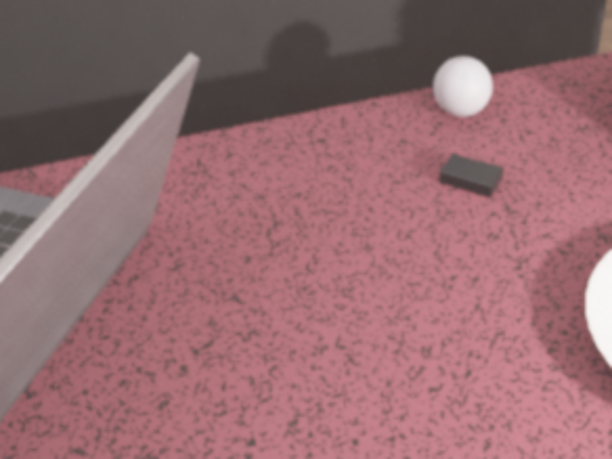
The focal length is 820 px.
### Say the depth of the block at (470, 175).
72.4 centimeters.

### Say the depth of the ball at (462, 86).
77.4 centimeters.

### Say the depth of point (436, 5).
105.8 centimeters.

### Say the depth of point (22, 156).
108.1 centimeters.

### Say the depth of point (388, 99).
84.7 centimeters.

